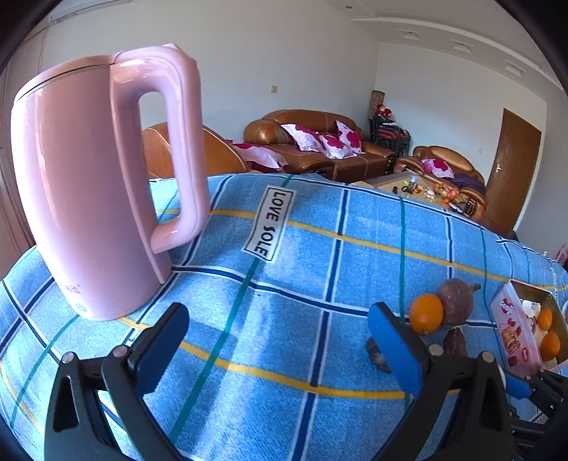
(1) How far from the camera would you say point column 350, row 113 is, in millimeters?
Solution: Looks like 3043 mm.
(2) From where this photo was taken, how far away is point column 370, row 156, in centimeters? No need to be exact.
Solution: Roughly 254 cm.
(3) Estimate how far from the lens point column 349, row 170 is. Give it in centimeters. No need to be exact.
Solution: Roughly 205 cm from the viewpoint.
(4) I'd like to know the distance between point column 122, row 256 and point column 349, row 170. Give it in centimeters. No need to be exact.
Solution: Roughly 222 cm in a straight line.
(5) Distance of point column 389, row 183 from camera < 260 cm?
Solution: yes
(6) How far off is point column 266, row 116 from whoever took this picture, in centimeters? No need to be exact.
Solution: Roughly 217 cm from the viewpoint.
